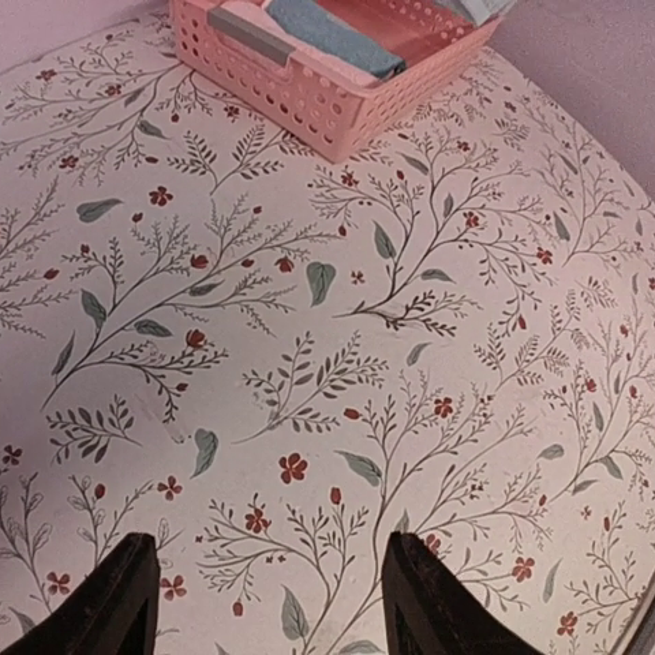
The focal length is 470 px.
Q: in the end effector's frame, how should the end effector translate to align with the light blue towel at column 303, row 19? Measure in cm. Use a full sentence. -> For the TCP to aim directly at the light blue towel at column 303, row 19, the required in-plane correction is 2.8 centimeters right and 17.5 centimeters up.
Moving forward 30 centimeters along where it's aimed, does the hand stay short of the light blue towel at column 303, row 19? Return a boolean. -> True
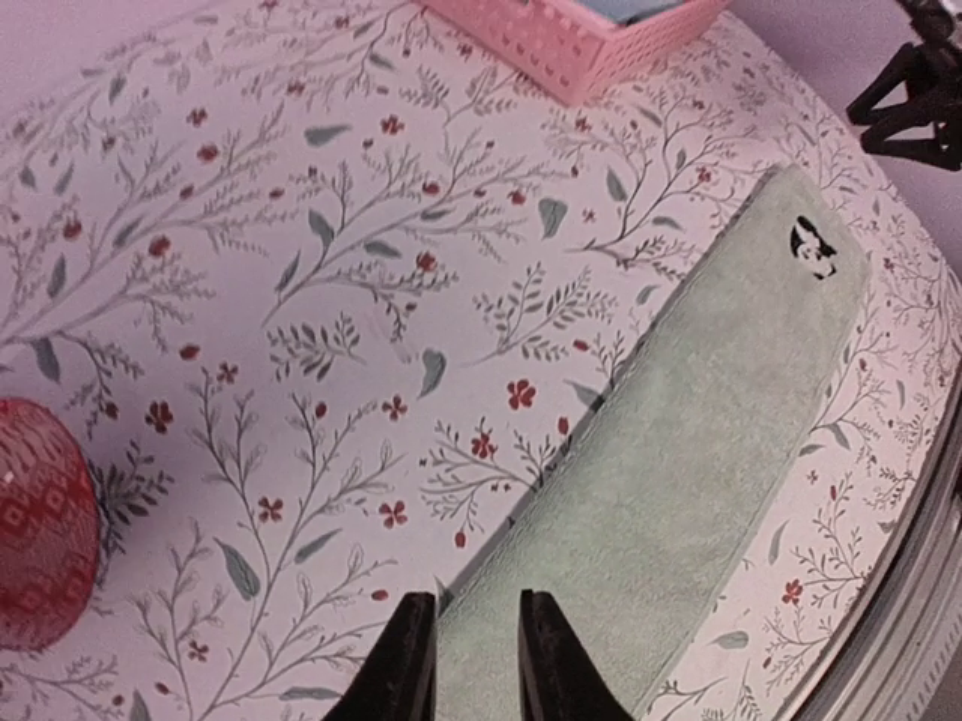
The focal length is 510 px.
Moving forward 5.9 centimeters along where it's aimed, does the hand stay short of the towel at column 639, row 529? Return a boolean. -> True
